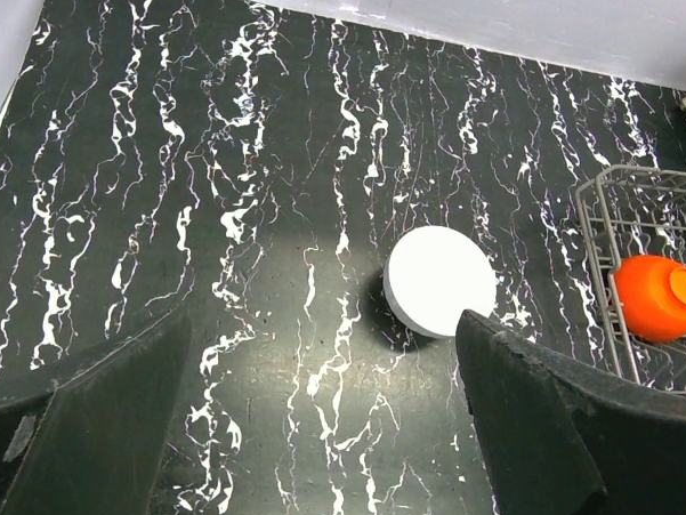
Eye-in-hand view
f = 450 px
Input: Depth estimate for point (32, 157), please.
Output: roughly 460 mm
Input: Please compare point (506, 196) and point (323, 256) and say which is nearer to the camera.
Output: point (323, 256)
Input: i need the depth for point (565, 248)
Output: roughly 594 mm
Input: how far away is point (143, 457) from the camera in this shot
Output: roughly 108 mm
Input: how about point (323, 347), is it farther than 700 mm from the camera
Answer yes or no.
Output: no
Input: What's the z-distance of point (272, 311) from the camera?
Output: roughly 466 mm
